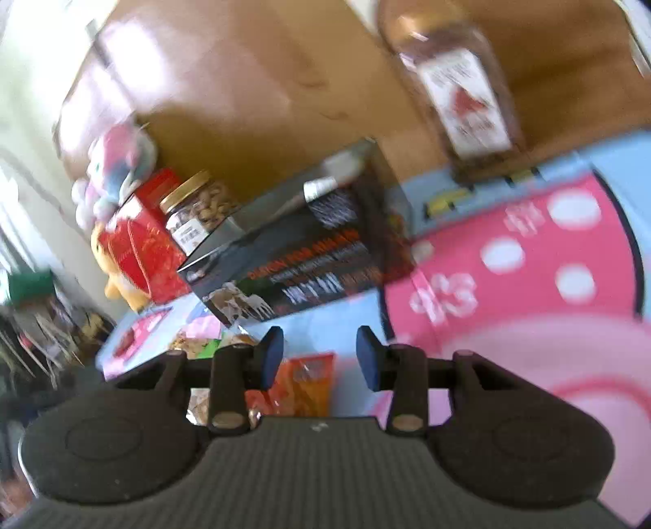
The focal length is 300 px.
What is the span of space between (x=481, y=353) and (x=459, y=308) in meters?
0.04

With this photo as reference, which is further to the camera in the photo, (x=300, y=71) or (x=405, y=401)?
(x=300, y=71)

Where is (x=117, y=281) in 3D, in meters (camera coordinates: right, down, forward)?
(-0.459, 0.050, 0.585)

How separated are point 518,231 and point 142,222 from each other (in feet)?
1.61

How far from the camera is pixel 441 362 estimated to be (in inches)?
3.32

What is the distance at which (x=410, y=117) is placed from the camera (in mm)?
356

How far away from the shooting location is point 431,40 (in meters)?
0.21

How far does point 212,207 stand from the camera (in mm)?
400

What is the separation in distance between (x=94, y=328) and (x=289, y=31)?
875 mm

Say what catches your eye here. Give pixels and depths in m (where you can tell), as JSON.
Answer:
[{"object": "orange snack bag", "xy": [305, 383]}, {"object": "red box", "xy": [142, 248], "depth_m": 0.459}, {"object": "black box", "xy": [301, 260], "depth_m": 0.223}]

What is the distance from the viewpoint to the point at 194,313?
0.40m

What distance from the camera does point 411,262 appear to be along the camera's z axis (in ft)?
0.70

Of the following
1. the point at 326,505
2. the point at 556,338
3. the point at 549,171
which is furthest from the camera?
the point at 549,171

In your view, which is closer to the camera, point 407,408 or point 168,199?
point 407,408

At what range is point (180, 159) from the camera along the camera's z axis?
496mm

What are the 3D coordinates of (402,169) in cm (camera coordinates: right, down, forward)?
(11.6, -12.4, 39.3)

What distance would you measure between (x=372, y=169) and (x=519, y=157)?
149 millimetres

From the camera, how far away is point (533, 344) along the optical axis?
0.11m
